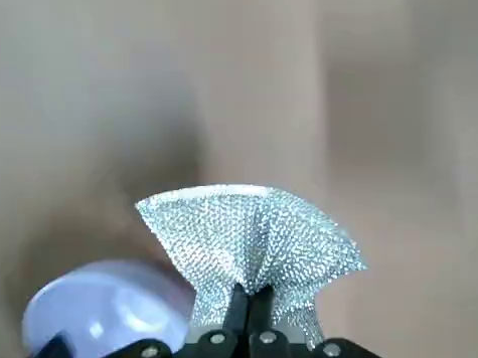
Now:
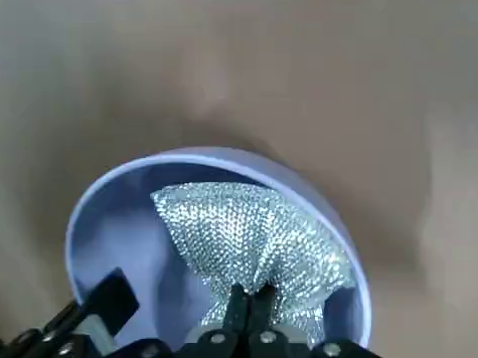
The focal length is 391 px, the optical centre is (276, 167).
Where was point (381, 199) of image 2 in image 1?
hidden
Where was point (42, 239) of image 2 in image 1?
[12, 306]
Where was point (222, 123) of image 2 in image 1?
[127, 238]
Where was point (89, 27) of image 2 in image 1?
[41, 181]
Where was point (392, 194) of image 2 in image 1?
hidden
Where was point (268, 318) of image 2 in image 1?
on the gripper
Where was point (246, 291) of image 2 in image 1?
on the gripper
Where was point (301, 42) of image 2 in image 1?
hidden
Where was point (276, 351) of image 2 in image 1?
on the gripper
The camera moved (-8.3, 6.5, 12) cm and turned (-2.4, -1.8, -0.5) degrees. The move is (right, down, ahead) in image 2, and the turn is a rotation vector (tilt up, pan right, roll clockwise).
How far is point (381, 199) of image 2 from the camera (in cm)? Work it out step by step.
In image 1: hidden, so can't triangulate
Estimated depth ≈ 19.7 cm
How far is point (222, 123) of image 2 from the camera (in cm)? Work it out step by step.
In image 1: (127, 238)
Lens distortion: small
Corrected for the turn = (127, 238) rotated by (2.4, 1.8, 0.5) degrees = (141, 219)
Disparity in y = 219 − 123 = 96 px
Pixels from centre = 219 − 167 = 52 px
Depth = (focal length × move down − pixels from centre × move ahead) / disparity = (391 × 6.5 − 52 × 12) / 96 = (2541.5 − 624) / 96 = 1917.5 / 96 = 20.0 cm
